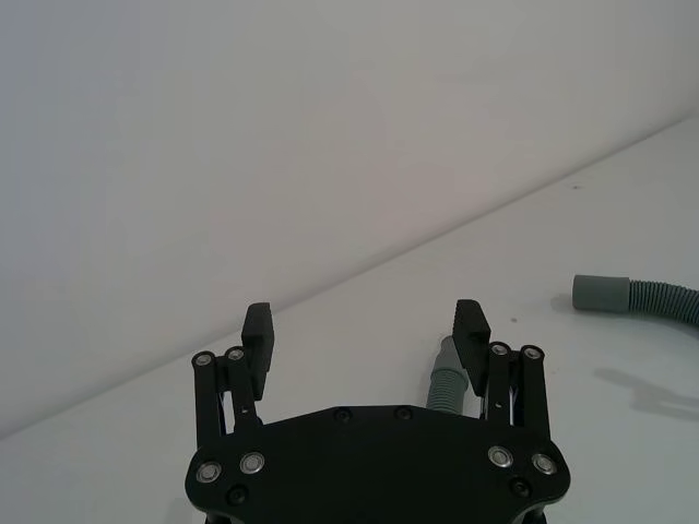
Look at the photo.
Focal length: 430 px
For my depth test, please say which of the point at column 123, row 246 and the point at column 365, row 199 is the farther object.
point at column 365, row 199

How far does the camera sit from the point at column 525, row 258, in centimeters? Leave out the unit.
39.6

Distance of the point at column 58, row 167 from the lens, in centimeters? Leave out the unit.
28.4

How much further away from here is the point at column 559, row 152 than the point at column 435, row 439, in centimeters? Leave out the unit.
44.7

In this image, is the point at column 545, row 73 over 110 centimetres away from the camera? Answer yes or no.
No

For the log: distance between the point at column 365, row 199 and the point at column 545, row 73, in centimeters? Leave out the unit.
27.7

